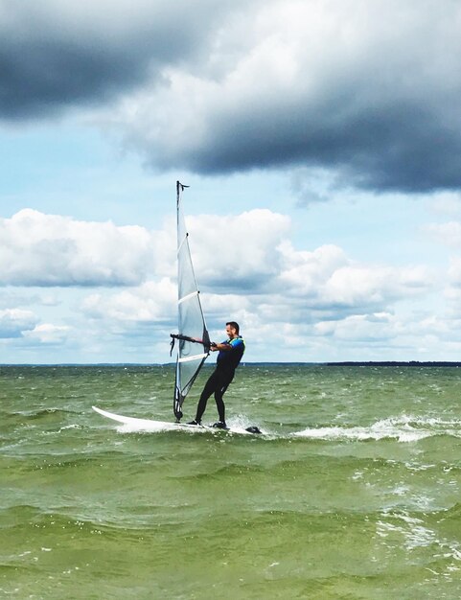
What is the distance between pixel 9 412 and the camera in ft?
81.4

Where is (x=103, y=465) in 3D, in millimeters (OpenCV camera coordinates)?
(-2391, 3124, 12141)

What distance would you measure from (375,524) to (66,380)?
66138 mm

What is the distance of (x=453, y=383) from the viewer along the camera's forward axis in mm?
64625

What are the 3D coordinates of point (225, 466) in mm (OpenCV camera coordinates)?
(-87, 3035, 11727)

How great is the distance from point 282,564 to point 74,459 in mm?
6767

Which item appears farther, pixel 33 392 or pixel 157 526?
pixel 33 392

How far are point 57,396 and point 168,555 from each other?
32270mm

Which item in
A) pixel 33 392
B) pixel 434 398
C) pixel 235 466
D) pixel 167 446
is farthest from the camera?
pixel 33 392

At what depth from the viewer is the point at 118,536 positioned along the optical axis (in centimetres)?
781

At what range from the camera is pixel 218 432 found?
15.9 meters

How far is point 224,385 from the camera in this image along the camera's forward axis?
52.4 feet

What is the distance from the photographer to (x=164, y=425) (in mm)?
17047

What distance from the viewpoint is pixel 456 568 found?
6.80m

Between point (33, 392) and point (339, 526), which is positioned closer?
point (339, 526)

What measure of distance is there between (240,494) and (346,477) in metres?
2.12

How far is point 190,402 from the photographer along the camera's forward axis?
30531 millimetres

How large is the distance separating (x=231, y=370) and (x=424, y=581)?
9.84 metres

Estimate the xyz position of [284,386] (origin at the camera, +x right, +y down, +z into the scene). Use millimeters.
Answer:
(4274, 6907, 51156)

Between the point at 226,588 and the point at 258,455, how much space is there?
22.9 ft

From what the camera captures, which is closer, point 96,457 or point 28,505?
point 28,505

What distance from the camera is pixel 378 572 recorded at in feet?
22.0

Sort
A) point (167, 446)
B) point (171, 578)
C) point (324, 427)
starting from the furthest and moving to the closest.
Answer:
1. point (324, 427)
2. point (167, 446)
3. point (171, 578)
